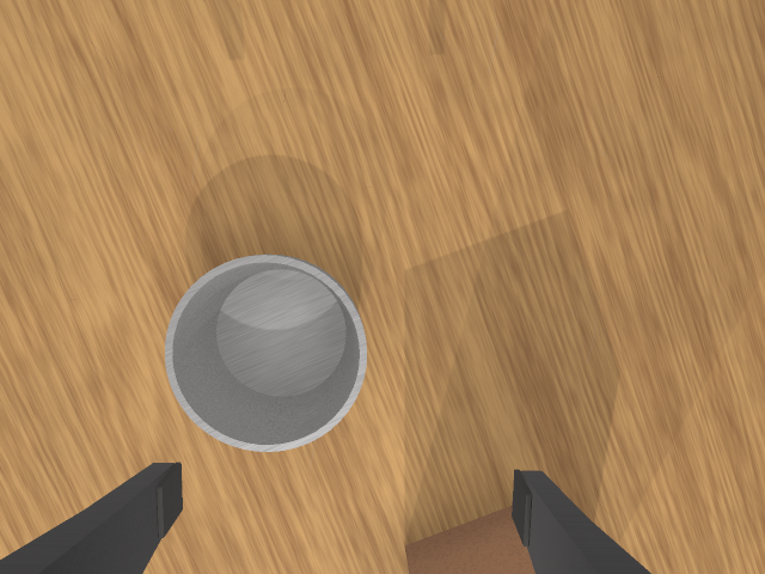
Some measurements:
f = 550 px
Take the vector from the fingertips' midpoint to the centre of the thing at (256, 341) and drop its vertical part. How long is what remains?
~4.4 cm.

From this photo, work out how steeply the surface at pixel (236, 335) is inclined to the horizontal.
~0°.

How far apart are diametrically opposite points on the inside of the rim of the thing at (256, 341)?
~9.7 cm.

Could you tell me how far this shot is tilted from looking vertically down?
~7°.

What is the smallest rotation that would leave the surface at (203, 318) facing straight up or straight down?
~80°.

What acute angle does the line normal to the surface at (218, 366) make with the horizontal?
~15°.

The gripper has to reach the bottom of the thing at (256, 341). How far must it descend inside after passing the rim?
~6.1 cm.

